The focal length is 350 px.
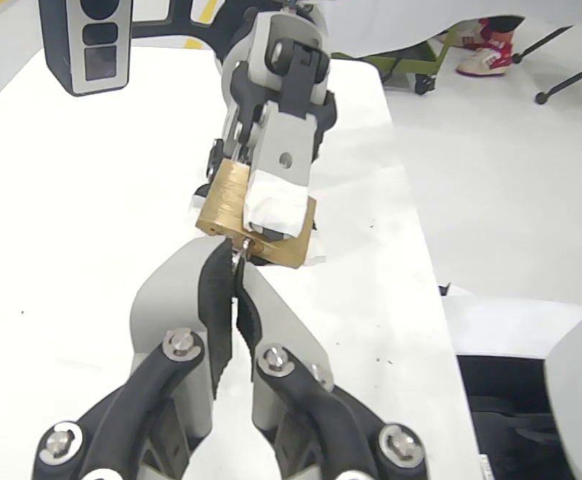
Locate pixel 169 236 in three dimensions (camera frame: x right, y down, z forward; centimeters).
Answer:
(-12.6, -0.4, 35.0)

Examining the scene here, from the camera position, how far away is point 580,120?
1.95 metres

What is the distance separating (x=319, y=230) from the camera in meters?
0.39

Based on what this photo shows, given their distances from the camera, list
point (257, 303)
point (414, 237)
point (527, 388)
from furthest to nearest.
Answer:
1. point (527, 388)
2. point (414, 237)
3. point (257, 303)

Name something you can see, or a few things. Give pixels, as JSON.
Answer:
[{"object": "small silver metal key", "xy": [238, 253]}]

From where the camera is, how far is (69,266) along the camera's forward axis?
30.9cm

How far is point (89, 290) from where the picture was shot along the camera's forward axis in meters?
0.30

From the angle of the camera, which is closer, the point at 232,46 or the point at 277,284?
the point at 232,46

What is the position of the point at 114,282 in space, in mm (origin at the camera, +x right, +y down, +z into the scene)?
(-165, 39, 305)

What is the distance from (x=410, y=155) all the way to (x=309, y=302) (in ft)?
4.60

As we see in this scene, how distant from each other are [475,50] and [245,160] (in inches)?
103.79

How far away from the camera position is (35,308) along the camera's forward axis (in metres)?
0.28

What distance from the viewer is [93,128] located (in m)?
0.44

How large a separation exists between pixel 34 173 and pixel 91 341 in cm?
24.3

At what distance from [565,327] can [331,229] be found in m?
0.55

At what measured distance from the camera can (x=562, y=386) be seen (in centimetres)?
34.0

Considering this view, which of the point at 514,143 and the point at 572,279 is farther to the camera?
the point at 514,143

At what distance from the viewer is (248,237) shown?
130mm
